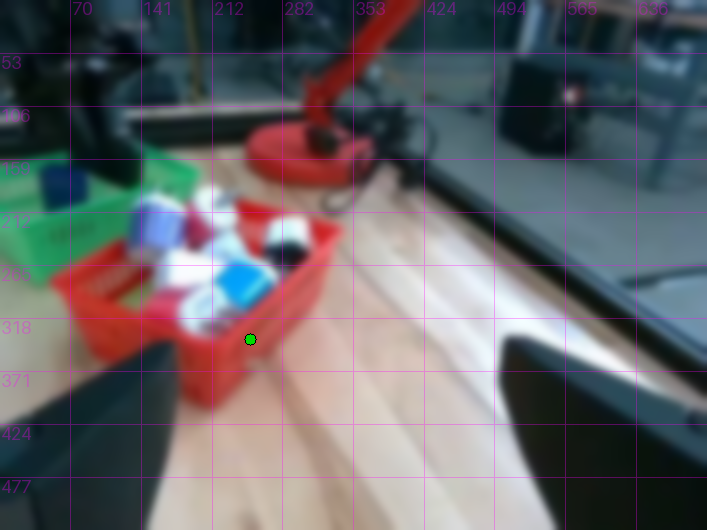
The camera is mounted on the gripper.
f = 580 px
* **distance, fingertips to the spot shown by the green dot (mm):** 202
